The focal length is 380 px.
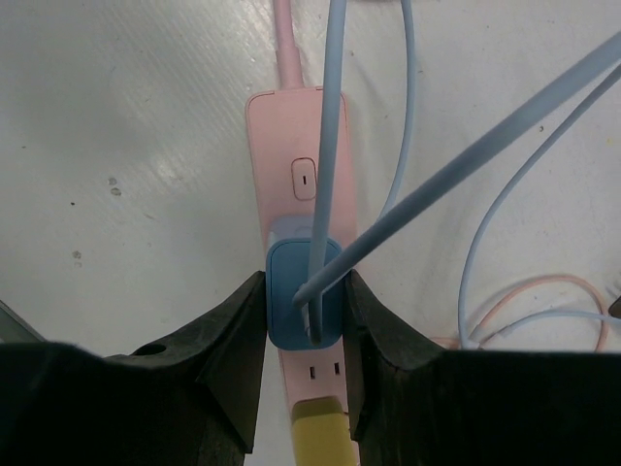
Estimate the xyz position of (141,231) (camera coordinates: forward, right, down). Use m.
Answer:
(0.180, -0.084, 0.000)

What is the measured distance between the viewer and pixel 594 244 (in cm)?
21.8

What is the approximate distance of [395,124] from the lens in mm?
182

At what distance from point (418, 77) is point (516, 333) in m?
0.161

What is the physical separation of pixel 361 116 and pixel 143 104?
97mm

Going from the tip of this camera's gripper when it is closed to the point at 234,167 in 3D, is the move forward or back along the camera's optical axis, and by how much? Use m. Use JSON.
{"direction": "forward", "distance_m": 0.028}

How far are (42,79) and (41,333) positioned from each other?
120 millimetres

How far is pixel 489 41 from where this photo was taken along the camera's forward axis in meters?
0.177

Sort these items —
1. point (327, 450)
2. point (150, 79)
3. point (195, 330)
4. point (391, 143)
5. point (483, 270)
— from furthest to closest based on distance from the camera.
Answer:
point (483, 270), point (391, 143), point (150, 79), point (195, 330), point (327, 450)

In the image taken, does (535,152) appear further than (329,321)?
Yes

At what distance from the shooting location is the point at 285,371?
0.041m

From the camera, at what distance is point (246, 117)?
14.8 cm

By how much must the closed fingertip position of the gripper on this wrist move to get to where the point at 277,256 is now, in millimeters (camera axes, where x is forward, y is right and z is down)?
(-22, -8, -10)

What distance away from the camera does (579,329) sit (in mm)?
234

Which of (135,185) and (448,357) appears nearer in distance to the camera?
(448,357)

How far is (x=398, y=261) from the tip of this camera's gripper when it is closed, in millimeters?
72

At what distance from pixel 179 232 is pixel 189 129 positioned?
49 millimetres

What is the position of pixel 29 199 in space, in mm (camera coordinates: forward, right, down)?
(169, -130, -14)

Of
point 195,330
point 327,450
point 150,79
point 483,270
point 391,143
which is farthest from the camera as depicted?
point 483,270

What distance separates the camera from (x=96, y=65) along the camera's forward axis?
0.517 feet

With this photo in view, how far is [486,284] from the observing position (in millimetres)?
215

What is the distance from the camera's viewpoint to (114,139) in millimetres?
167

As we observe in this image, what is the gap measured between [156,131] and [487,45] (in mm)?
158

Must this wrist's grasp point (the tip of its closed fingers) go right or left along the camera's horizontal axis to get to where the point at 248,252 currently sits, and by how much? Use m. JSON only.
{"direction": "left", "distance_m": 0.029}

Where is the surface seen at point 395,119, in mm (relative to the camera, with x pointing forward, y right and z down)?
(182, 37, -53)

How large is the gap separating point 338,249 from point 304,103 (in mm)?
60
